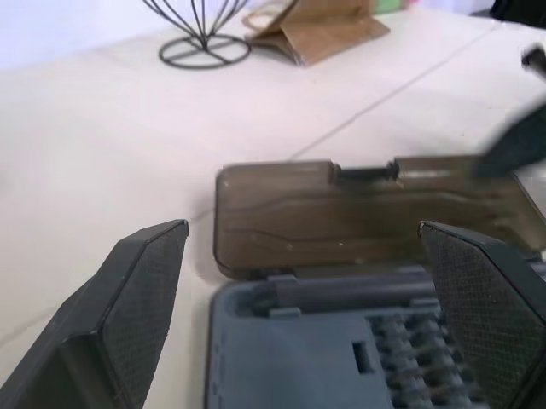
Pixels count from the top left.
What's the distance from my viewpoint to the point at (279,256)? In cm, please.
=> 20
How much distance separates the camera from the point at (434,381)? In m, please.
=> 0.15
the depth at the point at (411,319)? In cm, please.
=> 17
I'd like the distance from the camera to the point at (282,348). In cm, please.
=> 16
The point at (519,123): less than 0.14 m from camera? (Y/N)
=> N
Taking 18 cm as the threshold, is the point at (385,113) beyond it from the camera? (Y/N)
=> Y
